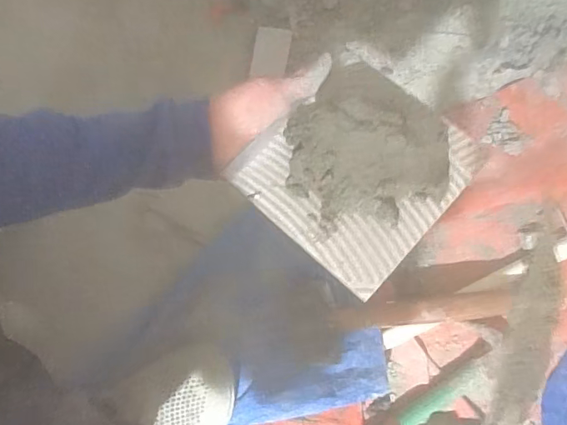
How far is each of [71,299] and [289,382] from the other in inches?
11.70

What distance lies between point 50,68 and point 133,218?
0.247 metres

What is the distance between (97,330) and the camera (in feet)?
2.017

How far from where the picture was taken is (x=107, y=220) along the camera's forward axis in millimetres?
646

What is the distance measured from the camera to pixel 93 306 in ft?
2.051

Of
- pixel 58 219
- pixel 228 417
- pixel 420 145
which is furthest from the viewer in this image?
pixel 58 219

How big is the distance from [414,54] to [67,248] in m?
0.541

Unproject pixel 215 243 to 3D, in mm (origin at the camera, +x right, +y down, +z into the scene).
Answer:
(-89, 41, 639)

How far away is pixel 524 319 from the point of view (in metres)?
0.250

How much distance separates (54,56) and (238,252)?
1.248 feet

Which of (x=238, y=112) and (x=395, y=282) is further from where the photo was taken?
(x=395, y=282)

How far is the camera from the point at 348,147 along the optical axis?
346 mm

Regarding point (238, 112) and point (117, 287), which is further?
point (117, 287)

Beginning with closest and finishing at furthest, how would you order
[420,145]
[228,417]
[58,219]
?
[420,145]
[228,417]
[58,219]

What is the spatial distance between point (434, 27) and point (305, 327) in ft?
1.489

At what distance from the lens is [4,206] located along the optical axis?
0.376 metres

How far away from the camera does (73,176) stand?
15.36 inches

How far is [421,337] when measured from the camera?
61.6 cm

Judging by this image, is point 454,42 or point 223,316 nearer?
point 223,316

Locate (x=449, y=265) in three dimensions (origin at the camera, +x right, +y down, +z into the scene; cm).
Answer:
(21.6, 6.9, 63.3)

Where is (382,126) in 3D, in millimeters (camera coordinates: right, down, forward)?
(70, -61, 346)

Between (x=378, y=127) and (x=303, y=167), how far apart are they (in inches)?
2.39

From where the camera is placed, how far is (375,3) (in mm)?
687
